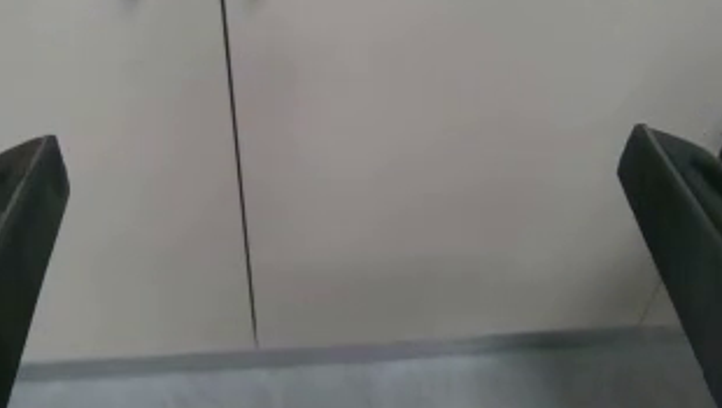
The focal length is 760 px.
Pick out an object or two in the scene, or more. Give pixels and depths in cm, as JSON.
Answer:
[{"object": "cabinet doors", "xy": [224, 40], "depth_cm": 50.4}]

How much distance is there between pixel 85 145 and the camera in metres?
0.543

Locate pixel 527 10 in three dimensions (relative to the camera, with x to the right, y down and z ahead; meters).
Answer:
(0.111, -0.131, 0.521)

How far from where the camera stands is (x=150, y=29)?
48.5cm

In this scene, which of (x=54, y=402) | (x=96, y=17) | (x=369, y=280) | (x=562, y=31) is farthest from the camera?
(x=54, y=402)

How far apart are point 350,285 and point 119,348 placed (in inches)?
9.27

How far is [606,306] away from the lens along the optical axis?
787 mm

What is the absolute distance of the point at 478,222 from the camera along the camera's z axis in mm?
670

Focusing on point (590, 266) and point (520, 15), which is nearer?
point (520, 15)

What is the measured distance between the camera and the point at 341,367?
87.3 cm

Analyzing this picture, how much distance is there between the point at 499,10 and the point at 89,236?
367 mm

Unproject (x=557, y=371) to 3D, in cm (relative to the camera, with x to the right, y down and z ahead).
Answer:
(21.9, 18.9, 88.1)

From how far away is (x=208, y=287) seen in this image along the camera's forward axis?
2.231 feet

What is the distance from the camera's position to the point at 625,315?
80.0 cm

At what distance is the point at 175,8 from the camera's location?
0.477m

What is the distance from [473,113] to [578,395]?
1.398ft

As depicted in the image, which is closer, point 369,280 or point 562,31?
point 562,31

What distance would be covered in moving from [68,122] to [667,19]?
0.431 metres
